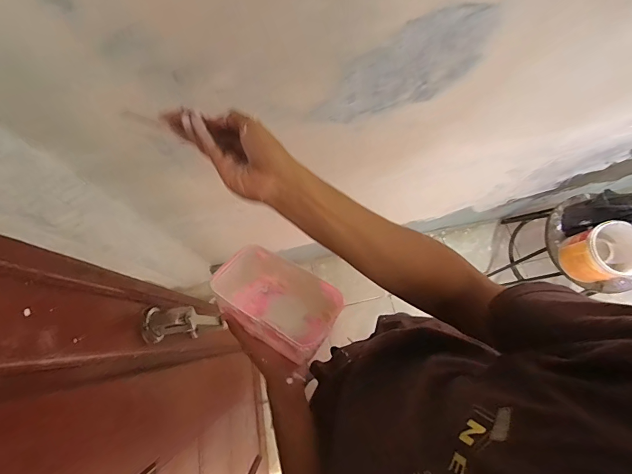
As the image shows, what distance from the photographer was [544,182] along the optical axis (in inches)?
51.69

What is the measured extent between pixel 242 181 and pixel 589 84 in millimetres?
852

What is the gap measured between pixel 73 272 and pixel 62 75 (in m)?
0.23

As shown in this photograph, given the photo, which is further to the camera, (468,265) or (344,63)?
(344,63)

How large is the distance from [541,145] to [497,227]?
653mm

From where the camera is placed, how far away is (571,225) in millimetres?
1193

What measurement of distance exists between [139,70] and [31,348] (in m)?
0.31

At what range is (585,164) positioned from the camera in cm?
121.3

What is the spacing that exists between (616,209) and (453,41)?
89.2 centimetres

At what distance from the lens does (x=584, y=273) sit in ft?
3.90

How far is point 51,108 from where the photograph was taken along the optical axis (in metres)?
0.45

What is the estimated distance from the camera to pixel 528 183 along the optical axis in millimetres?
1297

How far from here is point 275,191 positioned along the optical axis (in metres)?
0.38

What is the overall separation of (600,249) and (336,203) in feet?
3.56

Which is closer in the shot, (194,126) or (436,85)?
(194,126)

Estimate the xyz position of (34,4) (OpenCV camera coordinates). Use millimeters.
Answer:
(-262, -217, 326)

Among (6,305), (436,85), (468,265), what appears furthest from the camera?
(436,85)

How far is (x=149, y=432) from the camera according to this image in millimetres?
529

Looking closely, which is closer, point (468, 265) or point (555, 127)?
point (468, 265)

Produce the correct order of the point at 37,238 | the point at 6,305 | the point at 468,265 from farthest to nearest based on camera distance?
the point at 37,238, the point at 468,265, the point at 6,305

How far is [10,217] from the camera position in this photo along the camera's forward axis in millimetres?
442

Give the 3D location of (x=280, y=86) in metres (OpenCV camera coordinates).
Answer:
(-0.053, -0.222, 0.536)

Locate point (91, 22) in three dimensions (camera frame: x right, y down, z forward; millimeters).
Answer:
(-225, -215, 353)
